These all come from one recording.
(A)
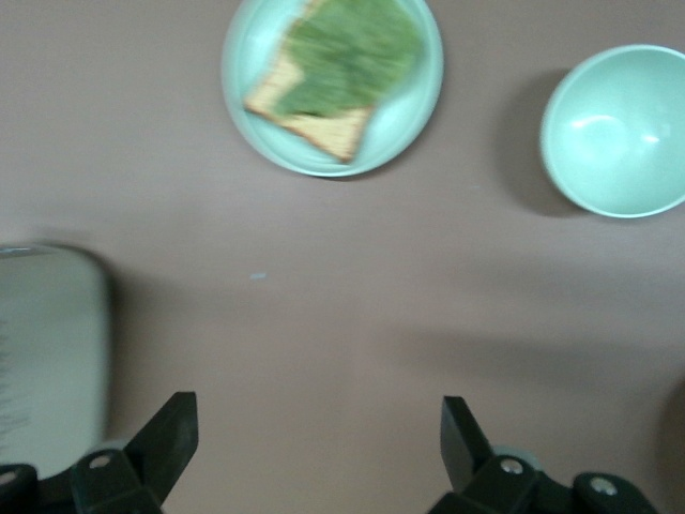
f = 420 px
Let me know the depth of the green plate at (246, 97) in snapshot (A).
40.2 centimetres.

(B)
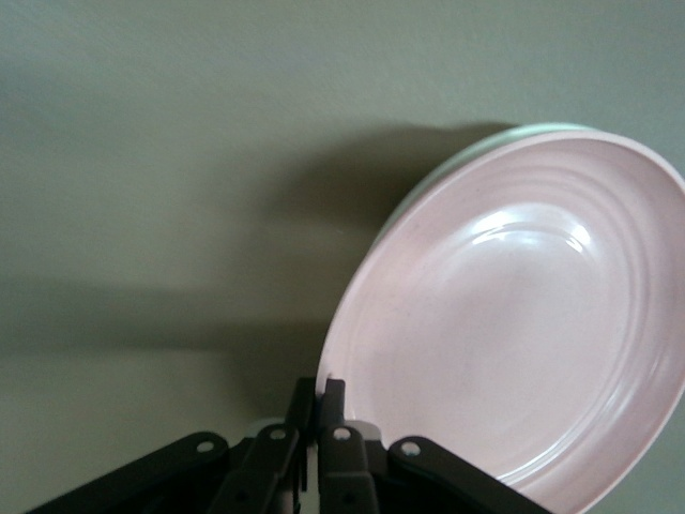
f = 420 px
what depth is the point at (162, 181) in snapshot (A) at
43.8 centimetres.

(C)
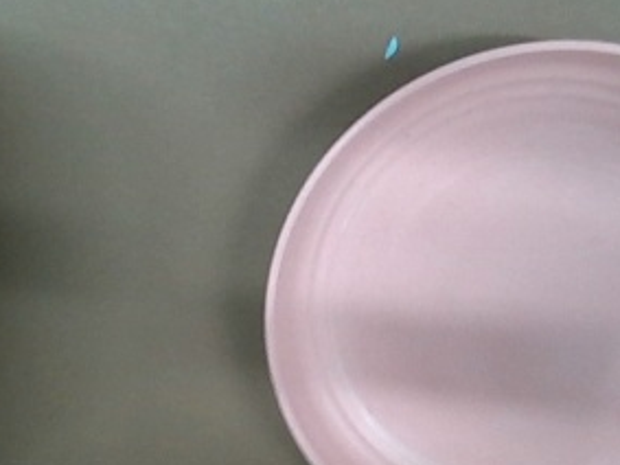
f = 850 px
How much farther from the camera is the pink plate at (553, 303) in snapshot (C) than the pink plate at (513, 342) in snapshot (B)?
11.3 centimetres.

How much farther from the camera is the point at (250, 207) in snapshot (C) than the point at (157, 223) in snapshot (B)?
13.0 centimetres.

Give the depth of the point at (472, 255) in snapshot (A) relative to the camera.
40.5 centimetres.

